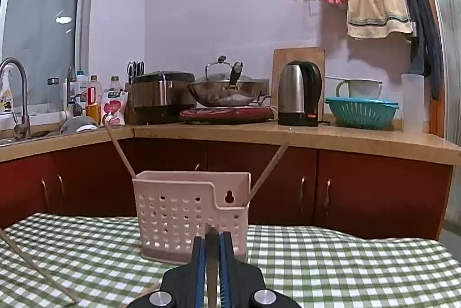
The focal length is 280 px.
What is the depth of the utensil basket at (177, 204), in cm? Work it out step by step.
Physical size ≈ 17.9 cm
Edges: (137, 216), (247, 218)
Apparent size = √((247 - 137)² + (218 - 216)²) = 110 px
Depth = focal length × physical size / apparent size = 280 × 17.9 / 110 = 45.6 cm
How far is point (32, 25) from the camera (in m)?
1.24
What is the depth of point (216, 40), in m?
1.40
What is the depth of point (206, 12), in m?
1.40
